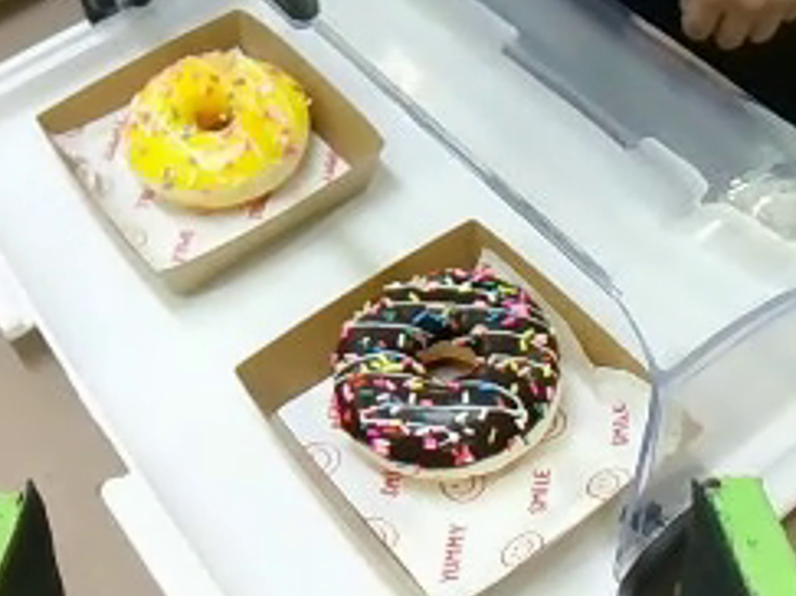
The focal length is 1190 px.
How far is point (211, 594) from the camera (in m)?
0.419
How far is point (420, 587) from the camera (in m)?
0.428
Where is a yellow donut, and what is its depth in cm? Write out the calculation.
Location: (217, 129)
Edge pixels: (129, 143), (307, 118)
Apparent size = sqrt((307 - 129)**2 + (143 - 118)**2) = 180 px
Physical size ~ 9.0 cm
Depth = focal length * physical size / apparent size = 1190 * 9.0 / 180 = 59.5 cm
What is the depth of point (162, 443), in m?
0.489
